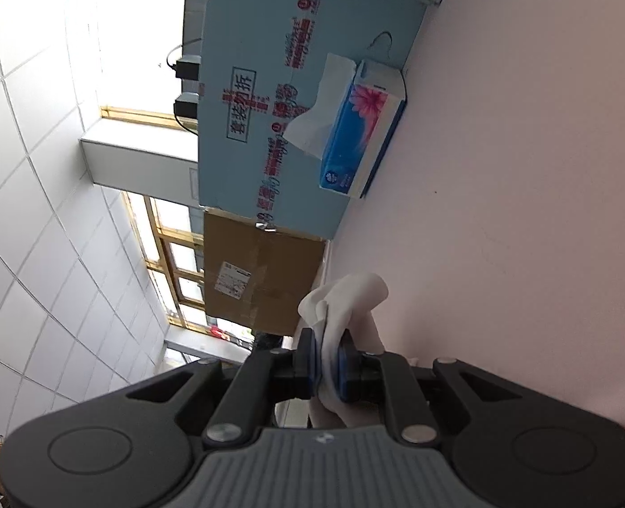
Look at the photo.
Seen from the camera, the white cloth @ (346, 304) lies at a depth of 0.12 metres.
Comparing pixel (249, 179) with pixel (43, 305), the object at greater depth is pixel (43, 305).
The depth at pixel (181, 189) is 2.53 metres.
The segment joining the white cloth @ (346, 304) and pixel (249, 179) has a length of 0.50 metres.
Pixel (156, 176) sits 2.46 metres from the camera.
The distance separating pixel (181, 189) and pixel (556, 181) is roughly 2.75 metres.
The z-distance from the camera to pixel (111, 17) is 1.88 metres.
